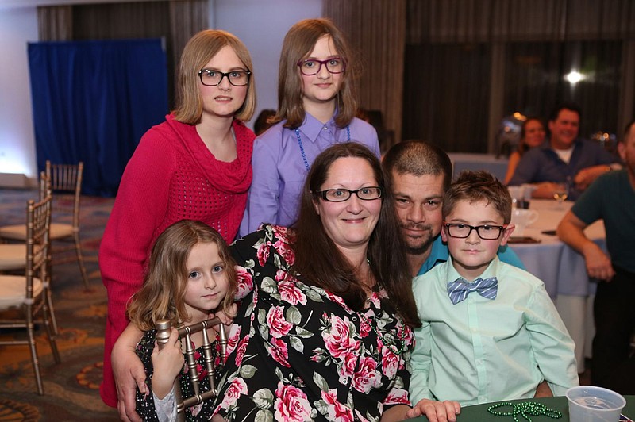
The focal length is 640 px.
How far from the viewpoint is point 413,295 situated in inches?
70.8

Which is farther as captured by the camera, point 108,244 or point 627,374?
point 627,374

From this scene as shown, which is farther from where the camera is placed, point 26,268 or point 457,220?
point 26,268

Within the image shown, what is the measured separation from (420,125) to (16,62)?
7.24 meters

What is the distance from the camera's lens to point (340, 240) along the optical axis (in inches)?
69.7

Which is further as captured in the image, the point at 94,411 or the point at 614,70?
the point at 614,70

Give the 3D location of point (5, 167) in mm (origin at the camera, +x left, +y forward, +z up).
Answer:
(5674, 11594, 786)

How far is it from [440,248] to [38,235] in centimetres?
248

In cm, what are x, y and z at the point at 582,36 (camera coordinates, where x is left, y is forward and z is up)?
(-335, 808, 222)

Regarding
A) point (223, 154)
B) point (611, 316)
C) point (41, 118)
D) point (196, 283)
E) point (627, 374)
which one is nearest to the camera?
point (196, 283)

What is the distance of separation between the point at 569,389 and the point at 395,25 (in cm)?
804

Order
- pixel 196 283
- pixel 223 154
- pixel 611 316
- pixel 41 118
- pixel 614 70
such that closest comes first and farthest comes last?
pixel 196 283 → pixel 223 154 → pixel 611 316 → pixel 614 70 → pixel 41 118

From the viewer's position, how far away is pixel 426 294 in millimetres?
1824

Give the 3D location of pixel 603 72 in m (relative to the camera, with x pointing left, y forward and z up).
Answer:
(-3.63, 8.09, 1.76)

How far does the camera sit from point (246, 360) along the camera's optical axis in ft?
5.27

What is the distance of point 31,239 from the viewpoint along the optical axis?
3414 millimetres

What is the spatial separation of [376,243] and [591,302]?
7.24 feet

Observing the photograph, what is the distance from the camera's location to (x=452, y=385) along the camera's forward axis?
1.75 metres

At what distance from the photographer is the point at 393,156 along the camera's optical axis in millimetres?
2168

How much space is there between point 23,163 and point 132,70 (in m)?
3.02

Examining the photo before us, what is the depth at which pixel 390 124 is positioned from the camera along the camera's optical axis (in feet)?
29.3

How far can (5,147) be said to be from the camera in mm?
11547

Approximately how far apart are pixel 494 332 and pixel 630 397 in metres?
0.38
